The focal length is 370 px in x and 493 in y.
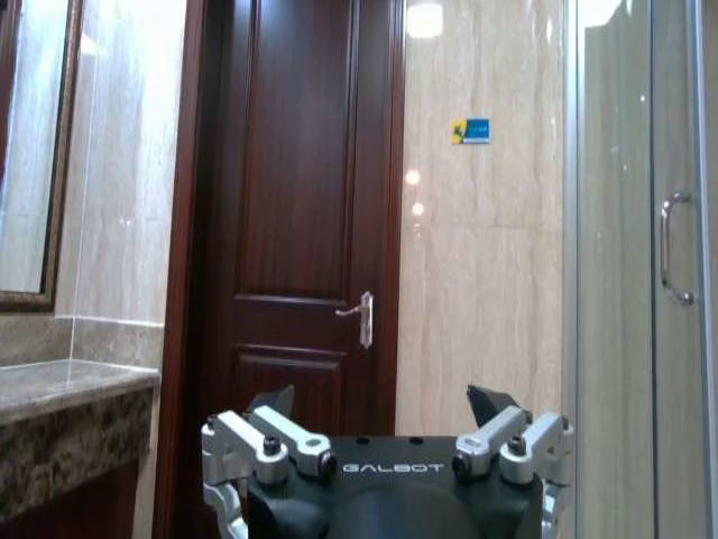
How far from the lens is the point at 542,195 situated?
115.4 centimetres

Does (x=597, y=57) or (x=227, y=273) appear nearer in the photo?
(x=597, y=57)

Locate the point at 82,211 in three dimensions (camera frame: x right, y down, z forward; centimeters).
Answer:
(-106.1, -17.8, 137.4)

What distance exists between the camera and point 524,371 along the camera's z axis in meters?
1.114

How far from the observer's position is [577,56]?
3.734 feet

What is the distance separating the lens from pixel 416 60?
4.104 feet

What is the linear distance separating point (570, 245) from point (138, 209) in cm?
148.7

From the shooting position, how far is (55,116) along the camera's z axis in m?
1.268

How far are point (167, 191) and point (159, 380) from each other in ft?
1.674

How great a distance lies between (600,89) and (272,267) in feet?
3.784

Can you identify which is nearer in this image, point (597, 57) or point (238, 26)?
point (597, 57)

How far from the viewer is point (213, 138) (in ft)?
4.666

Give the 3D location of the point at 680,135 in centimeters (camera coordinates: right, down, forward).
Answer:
(61.3, -20.0, 70.0)

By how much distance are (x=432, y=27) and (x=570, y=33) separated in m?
0.438

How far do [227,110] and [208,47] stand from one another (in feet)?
0.584

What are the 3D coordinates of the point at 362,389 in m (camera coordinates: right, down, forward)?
(0.002, 0.299, 1.271)

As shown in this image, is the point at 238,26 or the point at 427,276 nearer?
the point at 427,276

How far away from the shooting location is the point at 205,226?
1385 mm

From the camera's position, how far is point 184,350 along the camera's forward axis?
4.191ft

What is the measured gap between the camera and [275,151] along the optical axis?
1399mm

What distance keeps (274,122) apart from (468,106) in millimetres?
721
